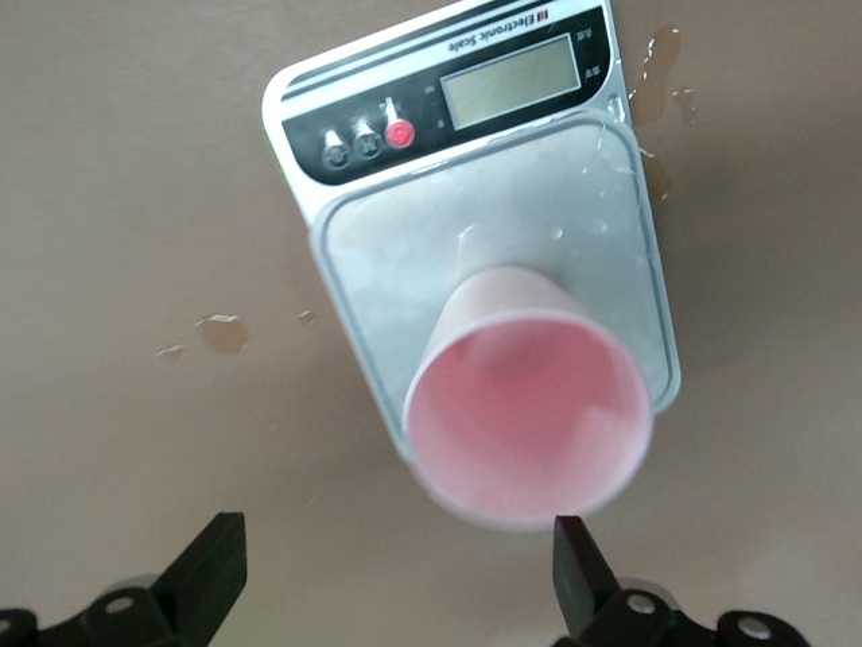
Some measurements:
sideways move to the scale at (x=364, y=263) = left: 0.8 inches
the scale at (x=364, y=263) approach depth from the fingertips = 3.0 inches
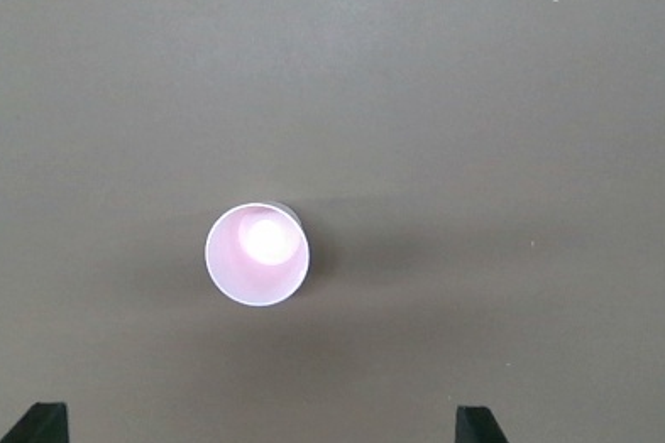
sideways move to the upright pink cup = left: 1.3 inches
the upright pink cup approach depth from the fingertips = 15.4 inches
